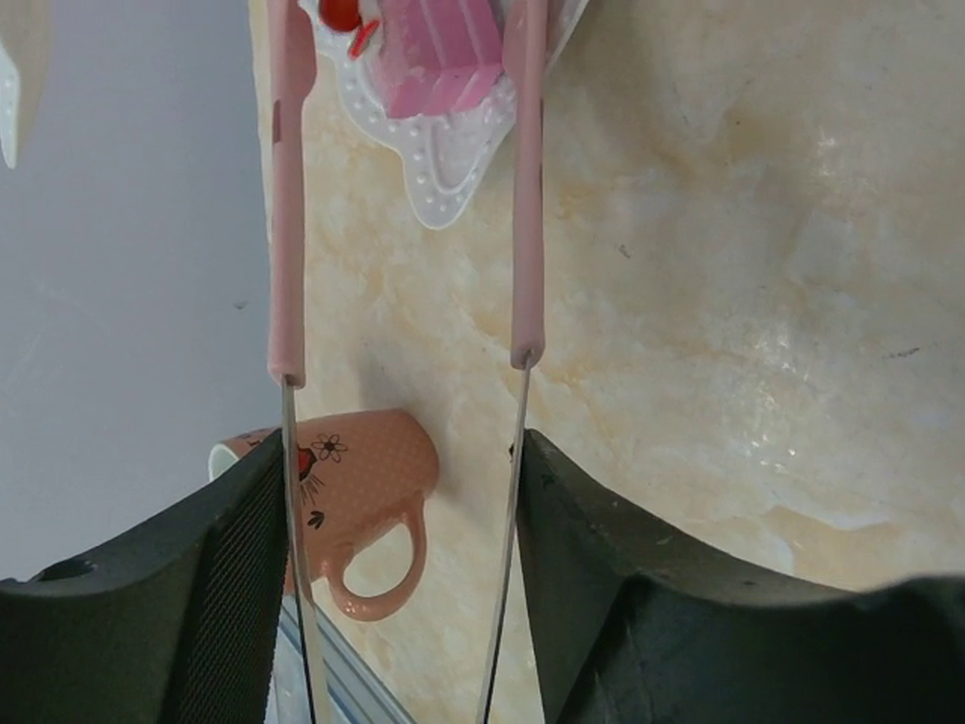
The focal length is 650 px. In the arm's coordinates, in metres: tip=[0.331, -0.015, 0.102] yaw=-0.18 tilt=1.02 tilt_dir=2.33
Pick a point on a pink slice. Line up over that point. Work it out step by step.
Pink slice: at (441, 62)
Spot straight below the gripper: (636, 367)
Gap right in the image ≈ -0.050 m
Gap up in the image ≈ 0.086 m
Image right, in the arm's axes = (cos(yaw), sin(yaw)) = (cos(-0.18), sin(-0.18)) = (0.984, -0.179)
Image up, in the arm's axes = (-sin(yaw), cos(yaw)) = (0.179, 0.984)
Move = gap right × image right + gap up × image up = -0.050 × (0.984, -0.179) + 0.086 × (0.179, 0.984) = (-0.034, 0.094) m
Target = tip + move = (0.331, -0.015) + (-0.034, 0.094) = (0.297, 0.079) m
Length of the move = √((-0.034)² + 0.094²) = 0.100 m
Already lined up (within 0.02 m)? 0.100 ≥ 0.02, so no
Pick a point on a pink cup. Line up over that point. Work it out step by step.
Pink cup: at (352, 489)
Spot straight below the gripper: (636, 367)
Gap right in the image ≈ -0.093 m
Gap up in the image ≈ -0.071 m
Image right, in the arm's axes = (cos(yaw), sin(yaw)) = (cos(-0.18), sin(-0.18)) = (0.984, -0.179)
Image up, in the arm's axes = (-sin(yaw), cos(yaw)) = (0.179, 0.984)
Move = gap right × image right + gap up × image up = -0.093 × (0.984, -0.179) + (-0.071) × (0.179, 0.984) = (-0.104, -0.053) m
Target = tip + move = (0.331, -0.015) + (-0.104, -0.053) = (0.227, -0.068) m
Length of the move = √((-0.104)² + (-0.053)²) = 0.117 m
Already lined up (within 0.02 m)? 0.117 ≥ 0.02, so no
